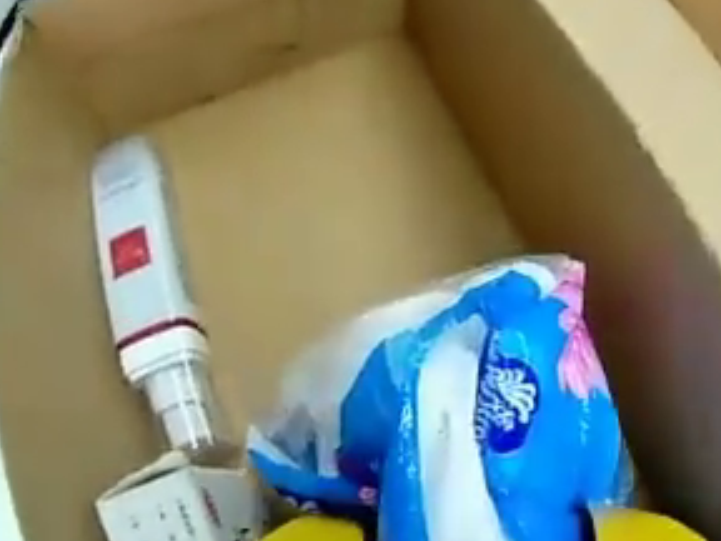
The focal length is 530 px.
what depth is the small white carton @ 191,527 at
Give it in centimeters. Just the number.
10.4
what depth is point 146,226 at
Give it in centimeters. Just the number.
17.0
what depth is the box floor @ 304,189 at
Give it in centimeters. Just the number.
20.1
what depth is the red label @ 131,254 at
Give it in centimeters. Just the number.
16.7
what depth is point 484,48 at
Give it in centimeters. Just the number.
15.7
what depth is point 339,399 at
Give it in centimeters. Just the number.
9.6
